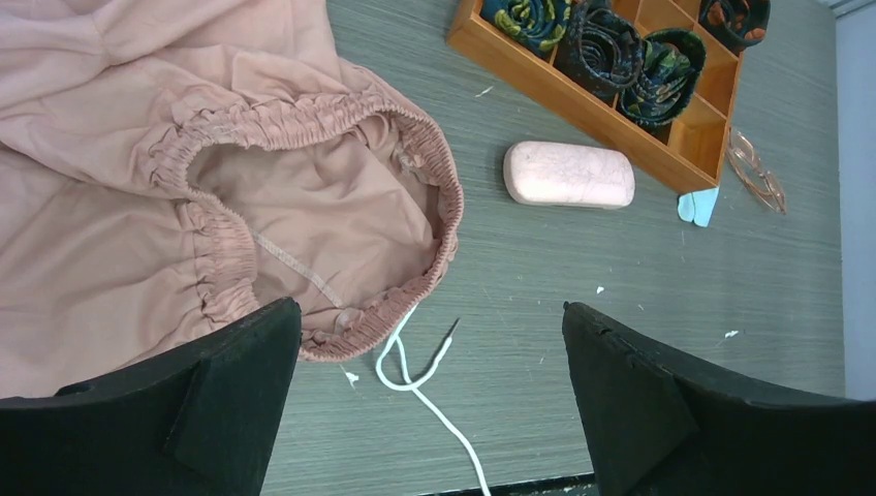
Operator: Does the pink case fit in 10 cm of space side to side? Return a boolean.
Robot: True
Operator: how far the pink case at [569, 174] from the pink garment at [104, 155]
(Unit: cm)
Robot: 36.5
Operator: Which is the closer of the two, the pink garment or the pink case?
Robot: pink garment
